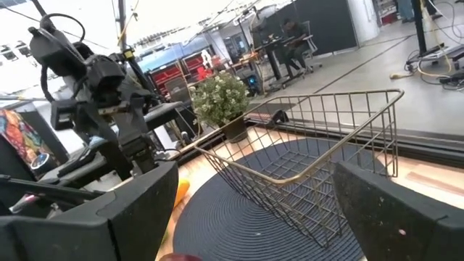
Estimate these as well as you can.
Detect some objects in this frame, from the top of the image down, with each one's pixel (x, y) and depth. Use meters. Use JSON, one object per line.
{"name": "office chair", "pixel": [6, 51], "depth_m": 3.515}
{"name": "office chair", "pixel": [309, 54], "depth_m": 4.790}
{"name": "potted plant", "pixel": [221, 101], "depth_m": 0.676}
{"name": "colorful painting", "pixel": [27, 142], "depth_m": 3.241}
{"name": "round black placemat", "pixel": [217, 222], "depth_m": 0.404}

